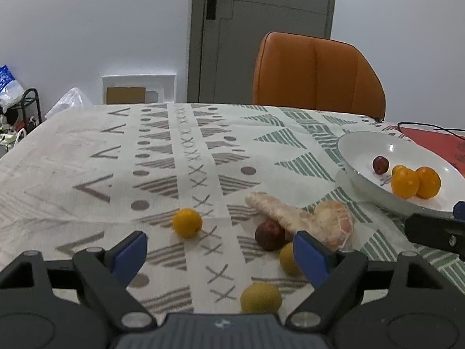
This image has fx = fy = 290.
- In a selfie-style mirrored version of this photo, is the orange located at (429, 178) on the left side?
- yes
- Suppose a leash fixed at the camera lets a toy go as far as the orange located at (429, 178) at most. Could the toy get to the yellow-green fruit located at (261, 297)?
- yes
- Tallying items from right to left across the image, does the small yellow fruit located at (186, 222) get tallied before the orange located at (429, 178)?
- no
- If crop_x is updated from the small yellow fruit located at (186, 222)'s center x to the yellow-green fruit located at (261, 297)'s center x, does the crop move toward the right or left?
- right
